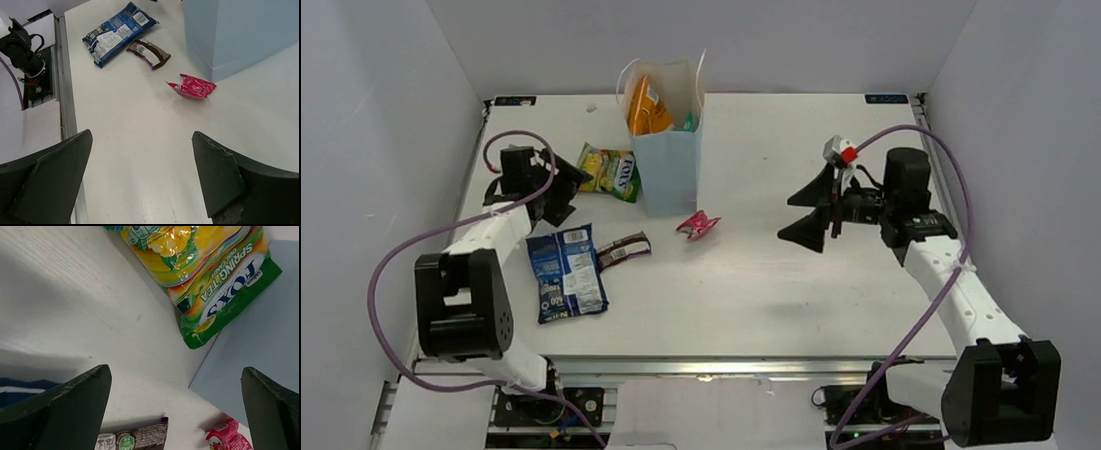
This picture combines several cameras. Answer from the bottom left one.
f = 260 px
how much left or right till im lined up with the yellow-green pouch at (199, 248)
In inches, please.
right: 0.6 inches
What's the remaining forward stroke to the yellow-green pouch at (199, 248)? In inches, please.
3.6 inches
